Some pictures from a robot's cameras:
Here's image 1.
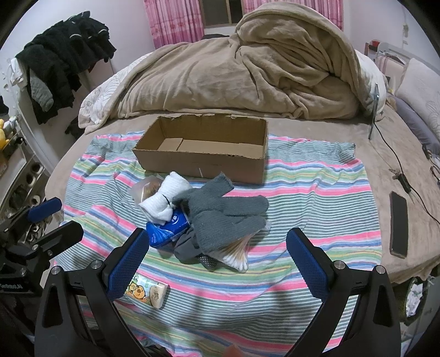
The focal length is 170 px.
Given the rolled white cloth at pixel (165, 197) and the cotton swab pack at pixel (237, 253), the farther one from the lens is the rolled white cloth.
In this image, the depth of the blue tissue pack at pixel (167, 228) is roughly 23.8 cm.
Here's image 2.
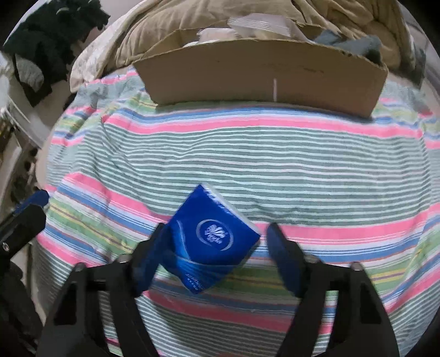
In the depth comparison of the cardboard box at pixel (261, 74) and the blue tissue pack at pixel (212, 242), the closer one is the blue tissue pack.
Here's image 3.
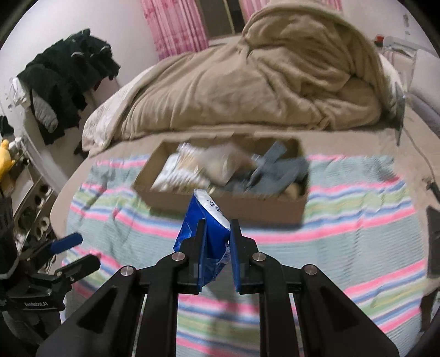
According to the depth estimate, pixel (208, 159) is 23.2 cm from the camera.
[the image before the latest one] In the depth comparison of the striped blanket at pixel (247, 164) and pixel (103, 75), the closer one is the striped blanket at pixel (247, 164).
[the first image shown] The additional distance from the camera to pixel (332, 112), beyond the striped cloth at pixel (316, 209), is 19.6 cm.
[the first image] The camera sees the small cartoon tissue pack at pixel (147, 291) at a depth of 21.0 cm.
